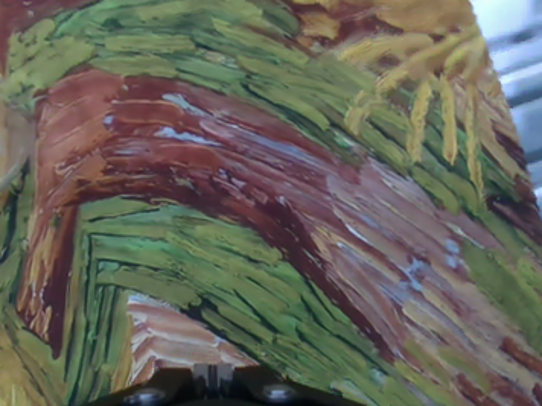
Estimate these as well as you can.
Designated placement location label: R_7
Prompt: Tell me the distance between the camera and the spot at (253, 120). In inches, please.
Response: about 17.5 inches

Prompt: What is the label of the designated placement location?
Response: R_7

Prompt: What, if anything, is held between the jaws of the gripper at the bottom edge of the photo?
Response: Nothing visible

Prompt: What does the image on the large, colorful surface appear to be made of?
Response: Paint, in thick strokes

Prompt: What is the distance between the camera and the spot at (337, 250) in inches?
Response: about 18.0 inches

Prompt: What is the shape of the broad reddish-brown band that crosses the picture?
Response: Curved, like an arch

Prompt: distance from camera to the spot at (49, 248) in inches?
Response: about 17.1 inches

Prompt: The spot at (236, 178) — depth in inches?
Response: about 17.6 inches

